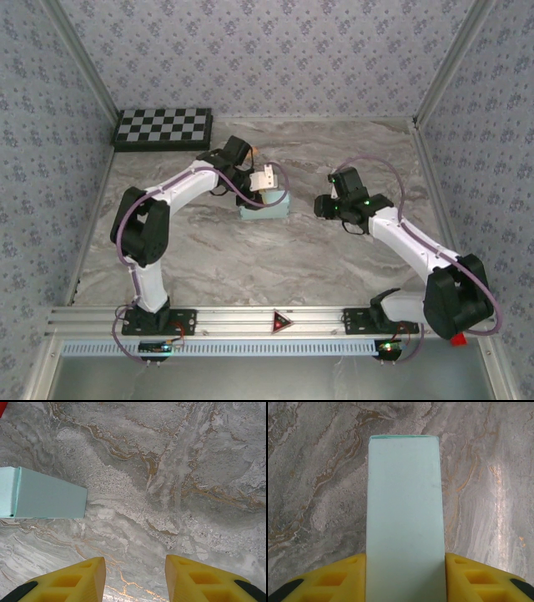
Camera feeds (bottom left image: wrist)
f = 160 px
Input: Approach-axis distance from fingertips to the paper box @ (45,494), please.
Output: 76 mm
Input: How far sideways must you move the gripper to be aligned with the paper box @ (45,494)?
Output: left by 86 mm
